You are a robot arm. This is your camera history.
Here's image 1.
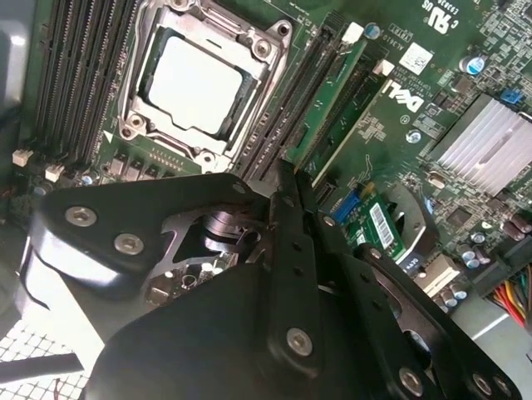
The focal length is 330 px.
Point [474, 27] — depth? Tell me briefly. The photo places point [474, 27] at a depth of 6.3 inches.
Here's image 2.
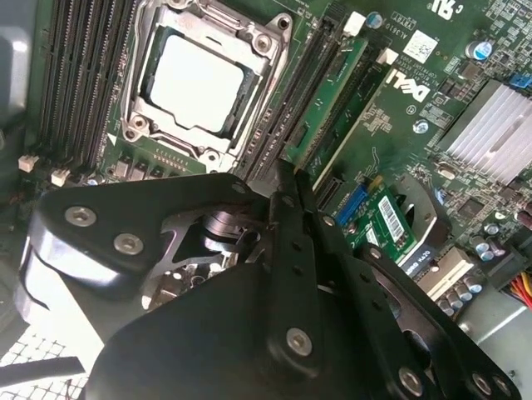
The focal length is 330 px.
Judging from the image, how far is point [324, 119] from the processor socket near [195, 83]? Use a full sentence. The segment joining point [324, 119] and the processor socket near [195, 83] has a length of 2.8 inches.
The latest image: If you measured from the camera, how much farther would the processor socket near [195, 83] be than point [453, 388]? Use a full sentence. The depth of the processor socket near [195, 83] exceeds that of point [453, 388] by 3.7 inches.
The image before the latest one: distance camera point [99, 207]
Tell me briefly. The depth at point [99, 207] is 3.1 inches.
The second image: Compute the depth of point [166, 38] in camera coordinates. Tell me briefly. Point [166, 38] is at a depth of 6.6 inches.
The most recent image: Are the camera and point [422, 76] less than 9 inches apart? yes
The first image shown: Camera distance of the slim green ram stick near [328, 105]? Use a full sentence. Looking through the camera, the slim green ram stick near [328, 105] is about 6.5 inches away.
